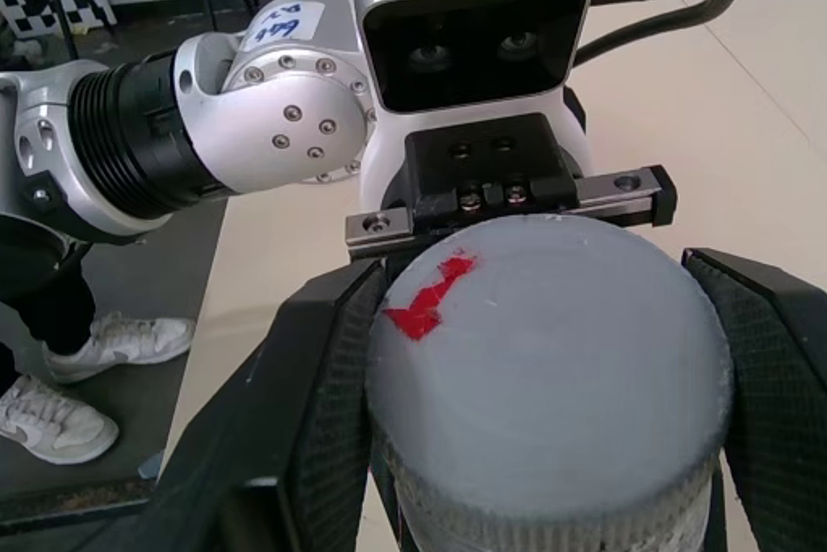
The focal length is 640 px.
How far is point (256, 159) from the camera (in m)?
0.22
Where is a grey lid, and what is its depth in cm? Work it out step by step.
Location: (564, 394)
Edge pixels: (369, 369), (729, 369)
Span in the image = 729 − 369 = 360 px
Real span ≈ 4.5 cm
Depth = focal length × real span ÷ span in the image = 640 × 4.5 ÷ 360 = 8.0 cm
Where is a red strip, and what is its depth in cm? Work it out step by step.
Location: (419, 318)
Edge pixels: (398, 328), (473, 266)
Span in the image = √((473 − 398)² + (328 − 266)²) = 97 px
Real span ≈ 1.4 cm
Depth = focal length × real span ÷ span in the image = 640 × 1.4 ÷ 97 = 9.2 cm
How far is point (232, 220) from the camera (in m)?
0.41
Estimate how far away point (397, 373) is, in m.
0.08
